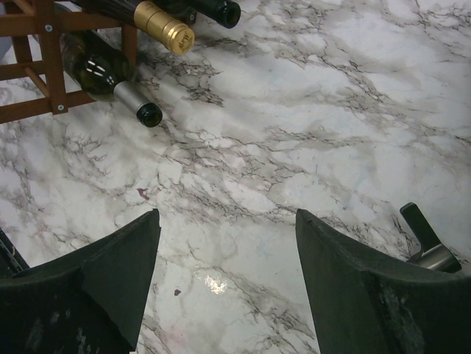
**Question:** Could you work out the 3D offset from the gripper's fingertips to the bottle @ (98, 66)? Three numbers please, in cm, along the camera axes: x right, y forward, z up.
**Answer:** (-17.2, 21.8, 16.3)

